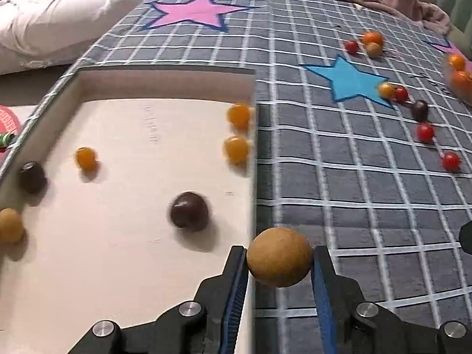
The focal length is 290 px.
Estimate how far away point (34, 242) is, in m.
0.16
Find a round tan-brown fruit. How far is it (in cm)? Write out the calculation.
Location: (280, 256)
Edges: (246, 257), (312, 257)
Apparent size = 312 − 246 = 66 px
True size ≈ 2.5 cm
Distance from the camera = focal length × true size / apparent size = 290 × 2.5 / 66 = 11.0 cm
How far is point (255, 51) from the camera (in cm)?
37.7
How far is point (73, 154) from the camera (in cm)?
21.6
